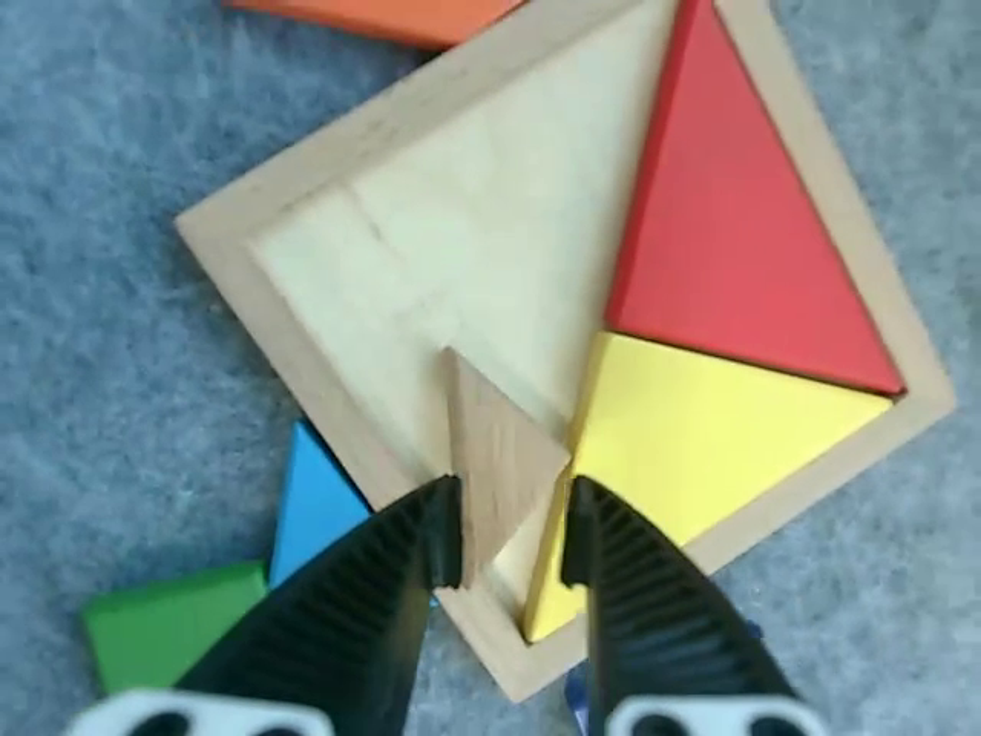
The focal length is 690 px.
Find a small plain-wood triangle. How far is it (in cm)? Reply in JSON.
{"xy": [498, 457], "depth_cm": 13.9}
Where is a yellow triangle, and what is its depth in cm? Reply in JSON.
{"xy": [721, 436], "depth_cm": 15.2}
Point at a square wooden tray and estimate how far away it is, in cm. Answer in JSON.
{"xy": [293, 330], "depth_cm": 13.3}
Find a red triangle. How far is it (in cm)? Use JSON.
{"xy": [738, 230], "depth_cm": 14.5}
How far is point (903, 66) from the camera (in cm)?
15.4
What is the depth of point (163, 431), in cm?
13.8
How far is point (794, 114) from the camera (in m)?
0.143
